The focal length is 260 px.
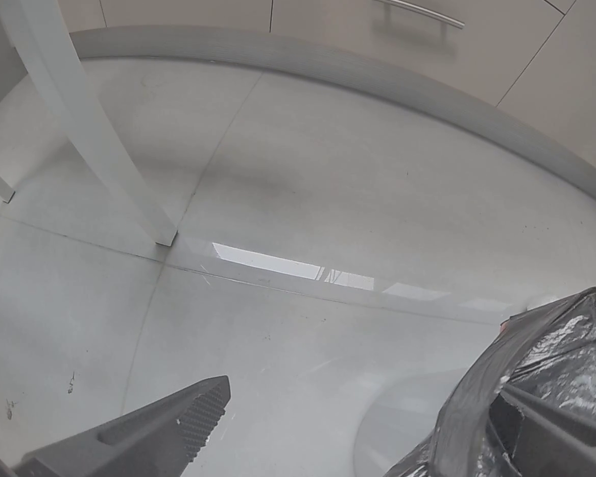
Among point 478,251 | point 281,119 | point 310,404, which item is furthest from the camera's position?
point 281,119

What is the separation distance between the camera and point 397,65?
40.9 centimetres

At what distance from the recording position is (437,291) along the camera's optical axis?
33.8 cm

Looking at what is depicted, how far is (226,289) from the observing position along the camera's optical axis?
1.056 feet

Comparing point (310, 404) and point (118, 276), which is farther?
point (118, 276)

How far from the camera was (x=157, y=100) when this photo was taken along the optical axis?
472mm

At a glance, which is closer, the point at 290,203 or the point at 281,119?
the point at 290,203

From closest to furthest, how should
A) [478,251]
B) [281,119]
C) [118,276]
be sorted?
1. [118,276]
2. [478,251]
3. [281,119]

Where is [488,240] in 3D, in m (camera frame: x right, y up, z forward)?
(0.329, 0.001, 0.386)

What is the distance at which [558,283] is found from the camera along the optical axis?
0.360 metres

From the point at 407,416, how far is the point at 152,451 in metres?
0.309

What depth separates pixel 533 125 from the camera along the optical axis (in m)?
0.396

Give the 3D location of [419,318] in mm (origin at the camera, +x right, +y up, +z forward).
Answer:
(160, -108, 319)

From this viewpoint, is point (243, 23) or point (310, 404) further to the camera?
point (243, 23)

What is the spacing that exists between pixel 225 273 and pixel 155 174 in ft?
0.671

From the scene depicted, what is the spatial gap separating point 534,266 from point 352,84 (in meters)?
0.531

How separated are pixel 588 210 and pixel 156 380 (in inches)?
41.43

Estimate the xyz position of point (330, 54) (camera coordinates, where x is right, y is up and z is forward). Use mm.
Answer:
(50, 360, 457)

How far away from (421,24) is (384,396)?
55.3 centimetres

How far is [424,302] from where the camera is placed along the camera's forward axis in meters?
0.330

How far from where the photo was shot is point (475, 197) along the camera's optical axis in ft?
1.404

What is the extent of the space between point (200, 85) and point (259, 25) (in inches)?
6.73

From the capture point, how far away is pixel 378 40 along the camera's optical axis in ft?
1.242
